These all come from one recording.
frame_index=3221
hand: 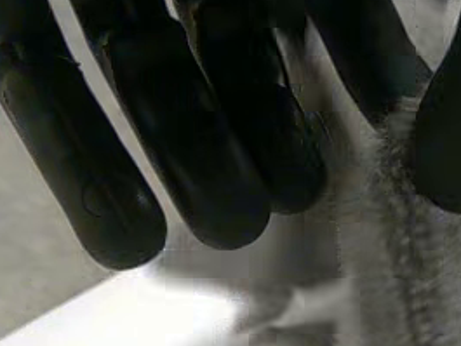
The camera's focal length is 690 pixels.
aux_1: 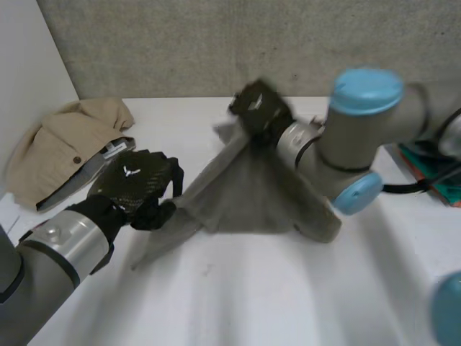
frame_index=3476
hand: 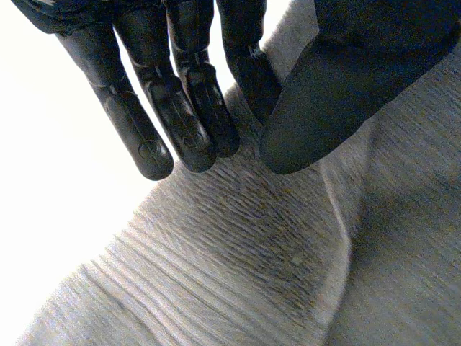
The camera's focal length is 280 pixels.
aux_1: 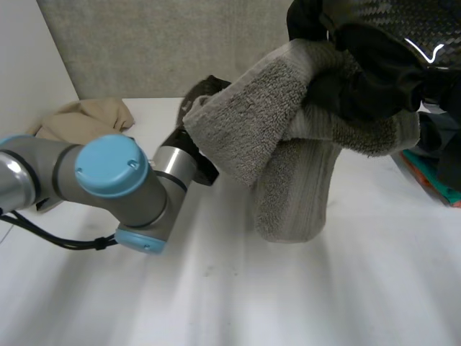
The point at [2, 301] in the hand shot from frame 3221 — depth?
72.0 centimeters.
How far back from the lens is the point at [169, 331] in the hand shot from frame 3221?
54.5 centimeters.
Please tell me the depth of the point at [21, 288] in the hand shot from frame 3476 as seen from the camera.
46.5 centimeters.
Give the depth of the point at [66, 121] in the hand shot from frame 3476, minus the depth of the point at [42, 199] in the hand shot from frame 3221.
-22.8 centimeters.
